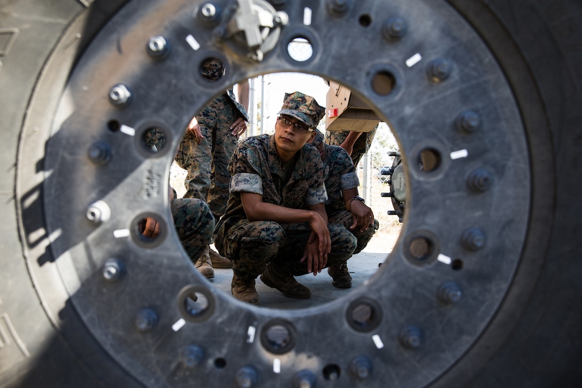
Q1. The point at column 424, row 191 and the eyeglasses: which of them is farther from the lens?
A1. The eyeglasses is the more distant one.

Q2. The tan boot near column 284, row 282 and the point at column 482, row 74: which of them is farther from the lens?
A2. The tan boot near column 284, row 282 is the more distant one.

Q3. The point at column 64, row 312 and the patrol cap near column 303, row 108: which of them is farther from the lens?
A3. The patrol cap near column 303, row 108 is the more distant one.

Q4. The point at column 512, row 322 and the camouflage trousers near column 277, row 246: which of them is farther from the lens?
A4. The camouflage trousers near column 277, row 246 is the more distant one.

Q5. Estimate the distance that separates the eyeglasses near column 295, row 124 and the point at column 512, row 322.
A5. Straight line: 1.25 m.

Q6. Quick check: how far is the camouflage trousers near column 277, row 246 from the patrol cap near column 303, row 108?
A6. Straight line: 0.57 m.

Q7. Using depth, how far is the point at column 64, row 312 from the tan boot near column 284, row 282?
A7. I get 1.19 m.

